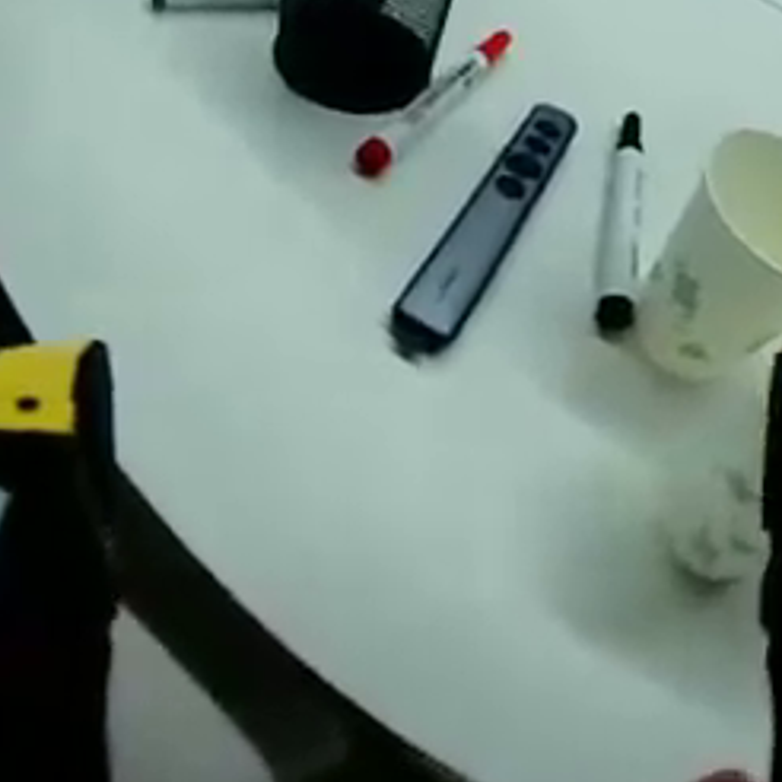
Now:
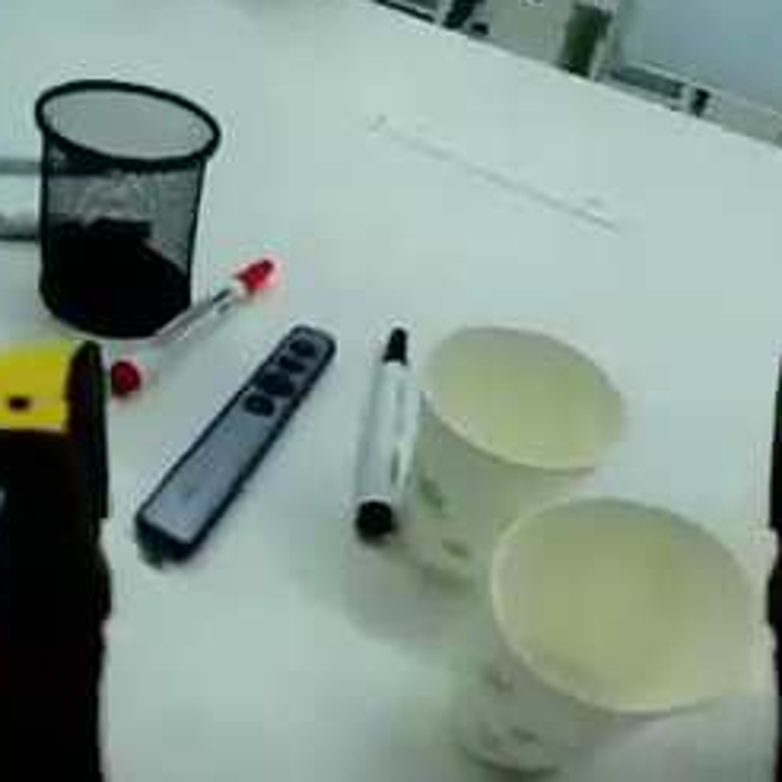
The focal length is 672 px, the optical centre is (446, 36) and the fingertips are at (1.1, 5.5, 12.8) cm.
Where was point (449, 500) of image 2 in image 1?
[701, 302]
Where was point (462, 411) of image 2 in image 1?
[739, 216]
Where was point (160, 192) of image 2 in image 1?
out of view
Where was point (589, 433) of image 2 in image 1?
out of view
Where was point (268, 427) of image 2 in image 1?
[518, 211]
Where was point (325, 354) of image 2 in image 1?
[567, 135]
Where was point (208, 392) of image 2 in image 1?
[459, 171]
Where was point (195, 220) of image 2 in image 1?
out of view
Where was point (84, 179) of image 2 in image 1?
out of view
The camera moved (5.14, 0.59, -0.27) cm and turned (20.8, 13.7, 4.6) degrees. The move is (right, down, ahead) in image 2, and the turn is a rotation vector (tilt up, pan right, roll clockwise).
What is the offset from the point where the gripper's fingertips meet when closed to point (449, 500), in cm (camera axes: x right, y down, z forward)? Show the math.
Match in image 1: (701, 302)
Lens distortion: too large to triangulate
Depth: about 17.6 cm
Right of the camera: about 0.1 cm
Down from the camera: about 14.8 cm
From the fingertips = (right, down, depth) - fingertips = (0.1, 14.8, 17.6) - (1.1, 5.5, 12.8) = (-1.0, 9.3, 4.8) cm
Would the fingertips close on that exact spot? no
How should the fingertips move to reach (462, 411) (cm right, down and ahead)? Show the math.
Match in image 1: (739, 216)
Lens distortion: too large to triangulate
Depth: about 22.2 cm
Right of the camera: about 0.6 cm
Down from the camera: about 14.0 cm
From the fingertips = (right, down, depth) - fingertips = (0.6, 14.0, 22.2) - (1.1, 5.5, 12.8) = (-0.5, 8.5, 9.4) cm
Would the fingertips close on that exact spot? no
